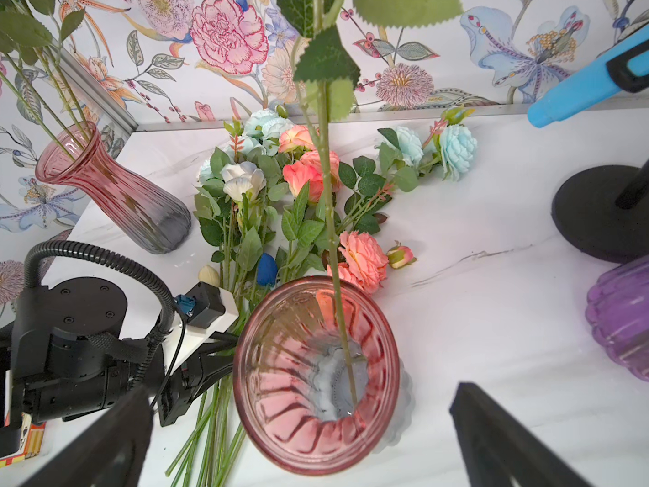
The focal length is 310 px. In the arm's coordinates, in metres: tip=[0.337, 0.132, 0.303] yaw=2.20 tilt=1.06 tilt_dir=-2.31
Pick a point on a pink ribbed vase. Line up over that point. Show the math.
Pink ribbed vase: at (316, 447)
Going straight down, the gripper lands at: (355, 424)
Error right in the image ≈ -0.022 m
Error up in the image ≈ -0.010 m
Image right, in the arm's axes = (cos(yaw), sin(yaw)) = (cos(2.20), sin(2.20)) = (-0.589, 0.808)
Image up, in the arm's axes = (-sin(yaw), cos(yaw)) = (-0.808, -0.589)
Move = error right · image right + error up · image up = -0.022 · (-0.589, 0.808) + (-0.010) · (-0.808, -0.589) = (0.021, -0.012) m
New position = tip + move = (0.337, 0.132) + (0.021, -0.012) = (0.358, 0.120) m
Length of the move = √(0.021² + (-0.012)²) = 0.024 m
Lined up to begin with (within 0.02 m)? 0.024 ≥ 0.02, so no
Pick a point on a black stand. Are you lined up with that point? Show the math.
Black stand: at (621, 209)
Going straight down, the gripper lands at: (355, 424)
Error right in the image ≈ 0.272 m
Error up in the image ≈ 0.194 m
Image right, in the arm's axes = (cos(yaw), sin(yaw)) = (cos(2.20), sin(2.20)) = (-0.589, 0.808)
Image up, in the arm's axes = (-sin(yaw), cos(yaw)) = (-0.808, -0.589)
Move = error right · image right + error up · image up = 0.272 · (-0.589, 0.808) + 0.194 · (-0.808, -0.589) = (-0.317, 0.106) m
New position = tip + move = (0.337, 0.132) + (-0.317, 0.106) = (0.020, 0.238) m
Length of the move = √((-0.317)² + 0.106²) = 0.334 m
Lined up (within 0.02 m)? 0.334 ≥ 0.02, so no
